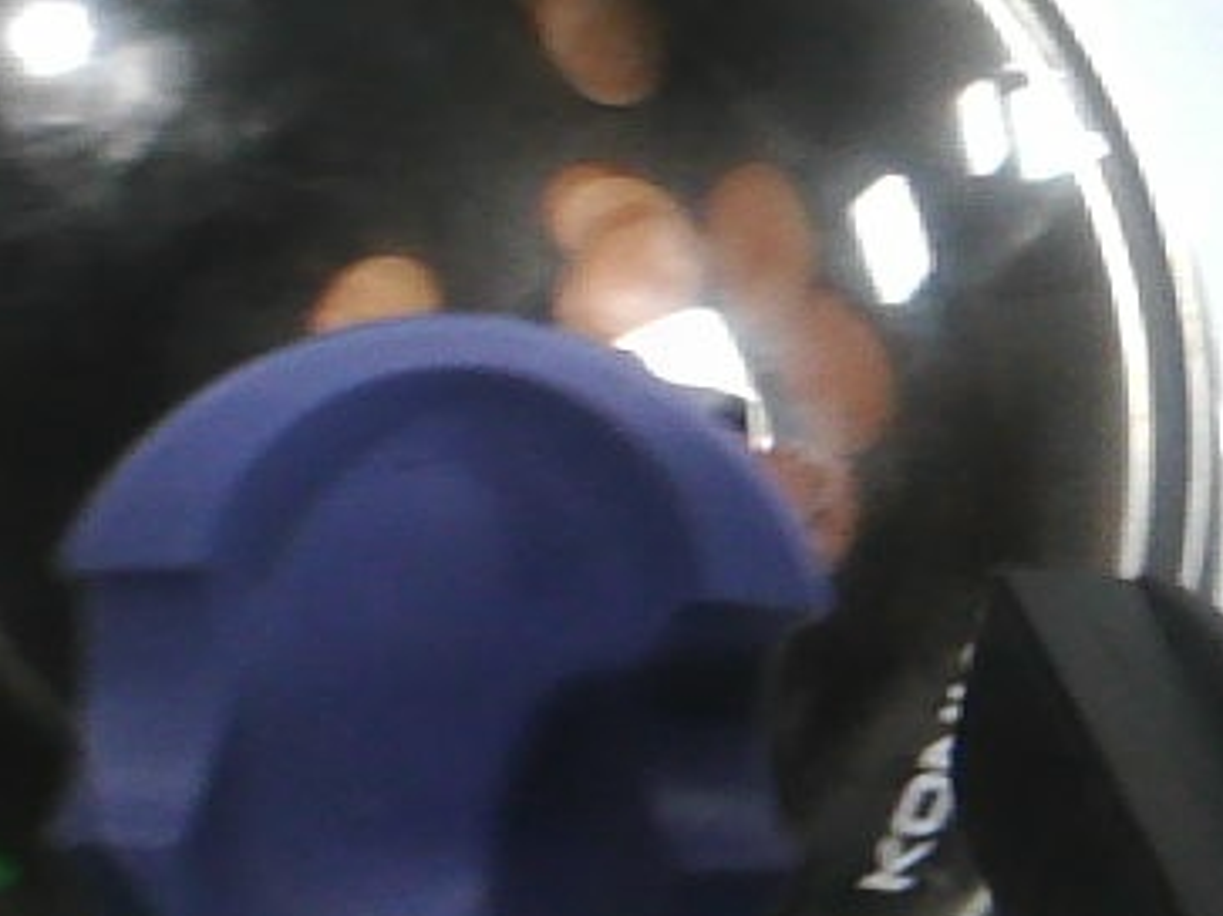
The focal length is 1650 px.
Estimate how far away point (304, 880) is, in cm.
12.4
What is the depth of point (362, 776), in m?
0.12
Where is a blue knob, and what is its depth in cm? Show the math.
Location: (436, 601)
Edge pixels: (82, 695), (762, 711)
Apparent size = √((762 − 82)² + (711 − 695)²) = 680 px
Real size ≈ 5.0 cm
Distance = focal length × real size ÷ apparent size = 1650 × 5.0 ÷ 680 = 12.1 cm
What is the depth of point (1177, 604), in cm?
9.9
